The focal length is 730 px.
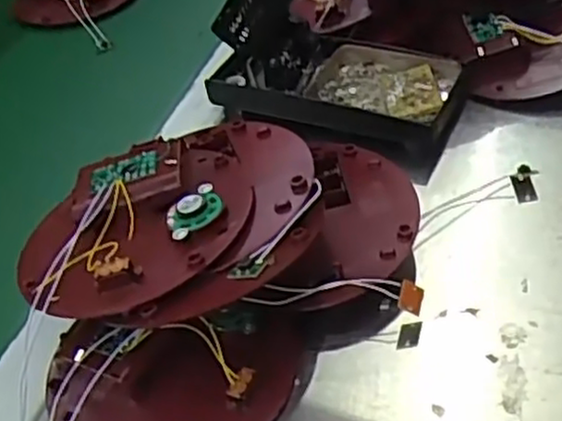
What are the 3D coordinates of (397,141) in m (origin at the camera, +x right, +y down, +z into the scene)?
(0.074, -0.044, 0.468)

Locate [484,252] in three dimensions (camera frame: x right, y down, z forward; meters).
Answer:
(0.113, 0.023, 0.404)

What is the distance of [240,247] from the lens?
34.1 centimetres

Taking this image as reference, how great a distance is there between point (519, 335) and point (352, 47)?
25.3 centimetres

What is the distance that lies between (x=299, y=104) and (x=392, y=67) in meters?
0.078

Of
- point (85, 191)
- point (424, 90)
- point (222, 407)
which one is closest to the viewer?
point (222, 407)

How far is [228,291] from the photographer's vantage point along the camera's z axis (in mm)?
318

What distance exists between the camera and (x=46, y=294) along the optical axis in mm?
354

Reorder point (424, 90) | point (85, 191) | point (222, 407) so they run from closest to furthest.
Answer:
point (222, 407), point (85, 191), point (424, 90)

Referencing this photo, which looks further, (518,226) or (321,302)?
(518,226)

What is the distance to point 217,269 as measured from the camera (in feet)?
1.103

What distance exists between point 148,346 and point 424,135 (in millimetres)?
213

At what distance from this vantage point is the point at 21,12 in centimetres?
70.7

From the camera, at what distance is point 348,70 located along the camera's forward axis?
522 mm

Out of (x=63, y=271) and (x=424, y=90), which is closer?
(x=63, y=271)

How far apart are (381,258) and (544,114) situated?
18.2 centimetres

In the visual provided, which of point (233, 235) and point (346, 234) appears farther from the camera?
point (346, 234)

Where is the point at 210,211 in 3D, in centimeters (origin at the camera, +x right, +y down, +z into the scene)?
(-3.4, 0.1, 35.3)

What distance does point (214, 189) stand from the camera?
0.370 metres

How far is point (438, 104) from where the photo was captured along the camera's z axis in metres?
0.472

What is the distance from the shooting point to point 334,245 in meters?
0.389

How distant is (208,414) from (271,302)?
6.1cm

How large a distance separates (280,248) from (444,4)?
27.3 cm
